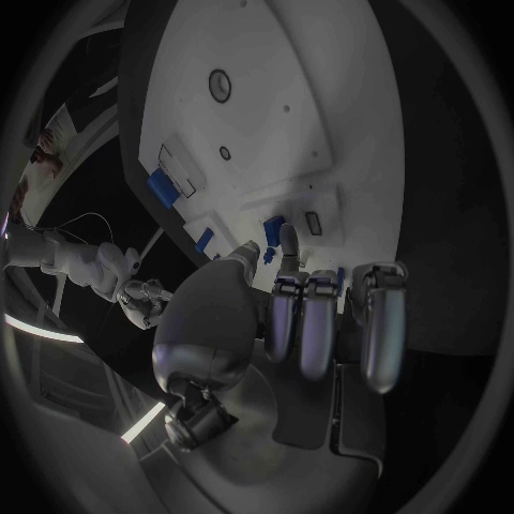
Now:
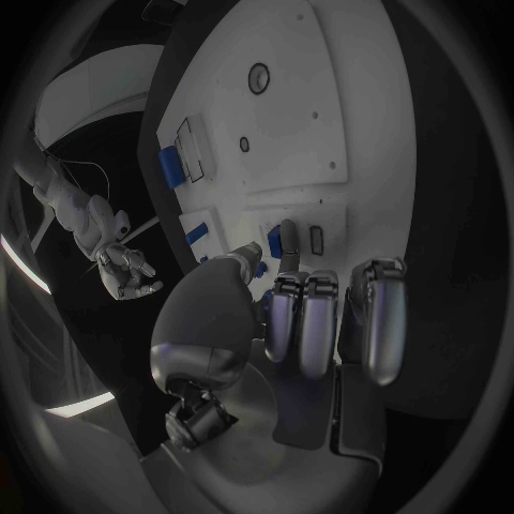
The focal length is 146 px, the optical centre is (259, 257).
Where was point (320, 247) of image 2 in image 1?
[318, 229]
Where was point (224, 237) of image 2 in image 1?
[230, 234]
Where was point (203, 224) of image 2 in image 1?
[208, 229]
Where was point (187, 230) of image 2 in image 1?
[196, 238]
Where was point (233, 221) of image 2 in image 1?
[234, 219]
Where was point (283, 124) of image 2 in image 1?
[256, 126]
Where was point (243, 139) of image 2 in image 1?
[222, 149]
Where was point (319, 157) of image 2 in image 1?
[300, 150]
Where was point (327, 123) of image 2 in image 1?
[300, 114]
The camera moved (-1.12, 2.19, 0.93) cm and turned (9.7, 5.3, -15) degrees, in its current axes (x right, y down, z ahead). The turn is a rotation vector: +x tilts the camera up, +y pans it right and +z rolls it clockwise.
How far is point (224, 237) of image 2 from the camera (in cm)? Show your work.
Same point in image 1: (230, 234)
Lens distortion: small
Corrected for the turn = (230, 234) rotated by (-9.7, -5.3, 15) degrees = (220, 250)
Disparity in y = 250 - 237 = 13 px
Pixels from centre = 250 - 257 = -7 px
Depth = (focal length * move down - pixels from centre * move ahead) / disparity = (146 * 2.19 - (-7) * 0.93) / 13 = (319.74 - (-6.51)) / 13 = 326.25 / 13 = 25.1 cm
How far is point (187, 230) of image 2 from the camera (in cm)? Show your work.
Same point in image 1: (196, 238)
Lens distortion: too large to triangulate
Depth ≈ 31.4 cm
